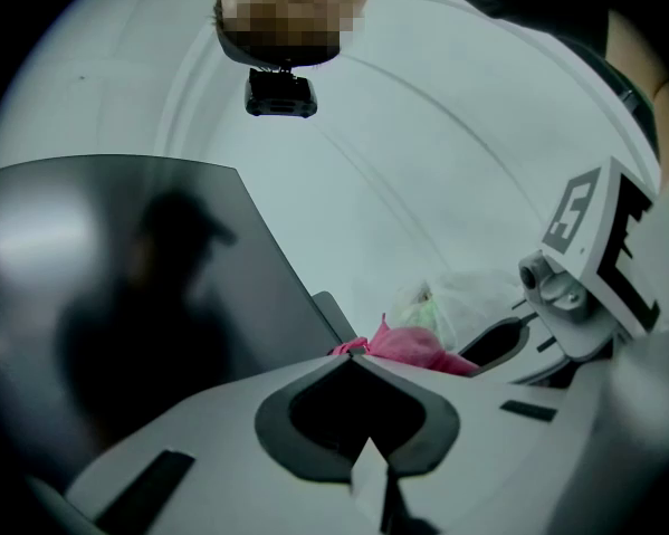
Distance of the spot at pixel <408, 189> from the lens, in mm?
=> Maybe 437 mm.
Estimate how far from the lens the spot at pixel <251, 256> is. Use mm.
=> The camera is 152 mm from the spot at pixel <251, 256>.
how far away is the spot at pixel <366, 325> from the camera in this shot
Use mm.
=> About 587 mm from the camera.
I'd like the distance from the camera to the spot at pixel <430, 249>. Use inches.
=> I'd estimate 17.0 in.
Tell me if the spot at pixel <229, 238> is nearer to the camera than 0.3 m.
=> Yes
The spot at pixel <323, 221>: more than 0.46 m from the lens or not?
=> Yes
